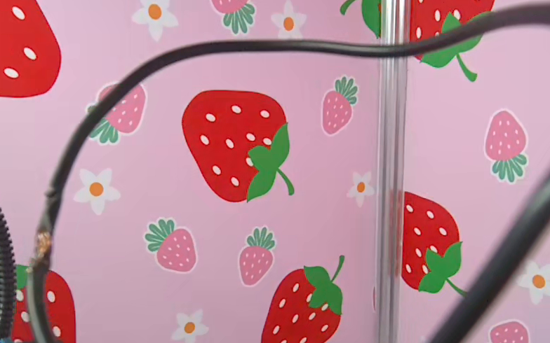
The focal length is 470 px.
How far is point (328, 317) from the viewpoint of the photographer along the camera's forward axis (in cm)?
88.2

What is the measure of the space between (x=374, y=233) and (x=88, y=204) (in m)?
0.528

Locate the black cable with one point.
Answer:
[313,47]

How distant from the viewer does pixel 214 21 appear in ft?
2.364

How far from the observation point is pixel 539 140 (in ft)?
2.213

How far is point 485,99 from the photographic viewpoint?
0.744 m

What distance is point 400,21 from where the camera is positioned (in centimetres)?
85.4

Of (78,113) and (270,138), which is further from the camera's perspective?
(270,138)

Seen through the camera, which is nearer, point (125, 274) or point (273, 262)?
point (125, 274)

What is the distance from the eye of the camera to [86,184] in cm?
64.8

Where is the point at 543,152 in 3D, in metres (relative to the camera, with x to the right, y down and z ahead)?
(0.362, -0.019, 0.671)

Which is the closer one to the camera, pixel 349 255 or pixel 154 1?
pixel 154 1

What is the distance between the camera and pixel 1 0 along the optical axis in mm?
587

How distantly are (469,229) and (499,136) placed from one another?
5.73 inches

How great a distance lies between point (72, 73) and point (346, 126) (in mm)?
454

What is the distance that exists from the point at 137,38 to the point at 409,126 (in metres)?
0.486

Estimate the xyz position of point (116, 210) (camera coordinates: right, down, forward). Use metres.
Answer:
(-0.232, 0.056, 0.671)

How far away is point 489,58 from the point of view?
0.735 m
